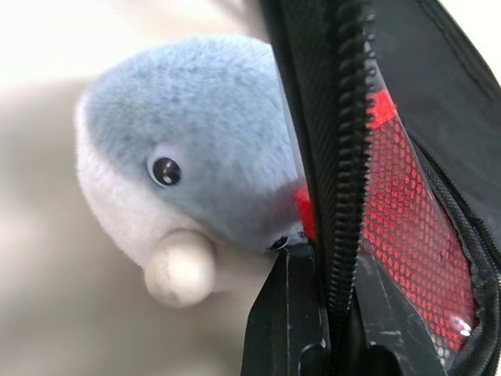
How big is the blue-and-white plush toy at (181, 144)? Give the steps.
True size ~ 6.7 cm
Edges: (161, 46), (211, 291)
Size in pixels = sqrt((211 - 161)**2 + (291 - 46)**2) = 250 px
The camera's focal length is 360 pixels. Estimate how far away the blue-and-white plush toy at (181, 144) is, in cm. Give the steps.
Distance from the camera = focal length * true size / size in pixels = 360 * 6.7 / 250 = 9.6 cm
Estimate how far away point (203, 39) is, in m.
0.095
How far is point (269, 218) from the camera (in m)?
0.088
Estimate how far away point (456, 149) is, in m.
0.244
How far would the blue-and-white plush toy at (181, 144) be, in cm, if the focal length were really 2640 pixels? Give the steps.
Distance from the camera = focal length * true size / size in pixels = 2640 * 6.7 / 250 = 70.8 cm
